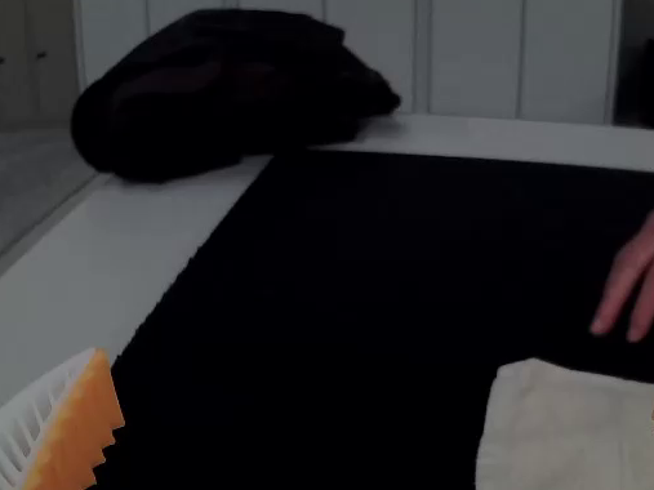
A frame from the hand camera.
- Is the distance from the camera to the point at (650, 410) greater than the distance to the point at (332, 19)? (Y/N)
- N
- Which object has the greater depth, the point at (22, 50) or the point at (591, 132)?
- the point at (22, 50)
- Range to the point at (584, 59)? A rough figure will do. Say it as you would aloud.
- three hundred twenty centimetres
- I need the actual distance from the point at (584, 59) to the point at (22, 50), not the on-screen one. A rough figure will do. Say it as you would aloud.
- three hundred twenty-three centimetres
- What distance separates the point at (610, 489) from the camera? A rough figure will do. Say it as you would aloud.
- thirty-five centimetres
